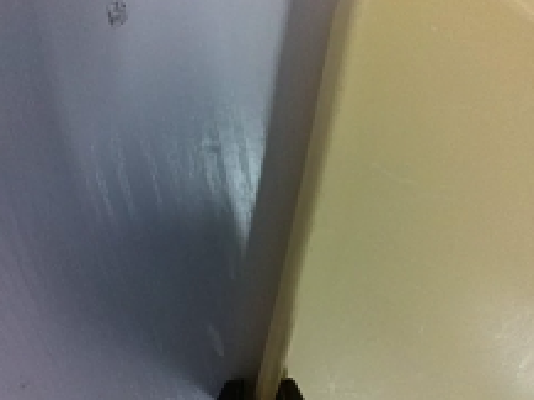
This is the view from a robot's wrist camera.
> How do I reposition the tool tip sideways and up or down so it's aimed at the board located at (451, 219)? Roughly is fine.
52 mm to the right and 41 mm up
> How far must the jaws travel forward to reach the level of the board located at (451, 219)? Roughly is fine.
around 23 mm
